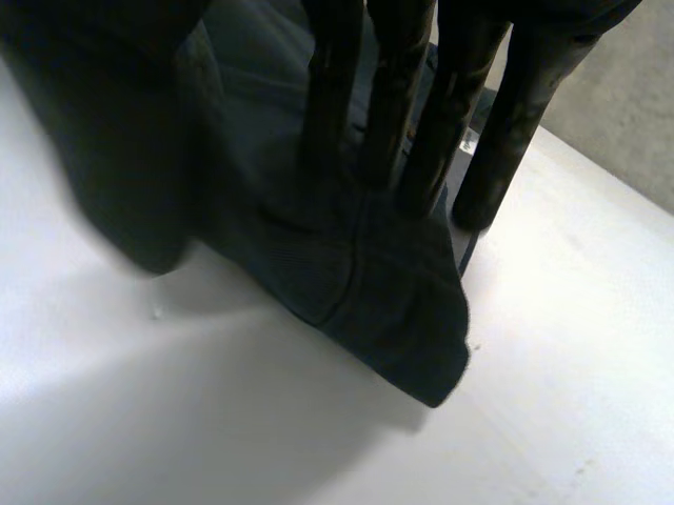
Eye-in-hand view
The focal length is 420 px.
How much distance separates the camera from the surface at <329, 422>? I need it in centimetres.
I'd say 23.7 centimetres.

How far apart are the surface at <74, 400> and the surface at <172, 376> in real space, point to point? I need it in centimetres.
Somewhere around 4.7 centimetres.

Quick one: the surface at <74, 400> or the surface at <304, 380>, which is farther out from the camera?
I think the surface at <304, 380>.

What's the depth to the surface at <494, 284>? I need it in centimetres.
Roughly 34.4 centimetres from the viewpoint.

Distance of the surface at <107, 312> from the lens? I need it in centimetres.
About 23.9 centimetres from the camera.

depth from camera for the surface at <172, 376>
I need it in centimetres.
Around 22.8 centimetres.

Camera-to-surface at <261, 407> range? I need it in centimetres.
I'd say 23.2 centimetres.

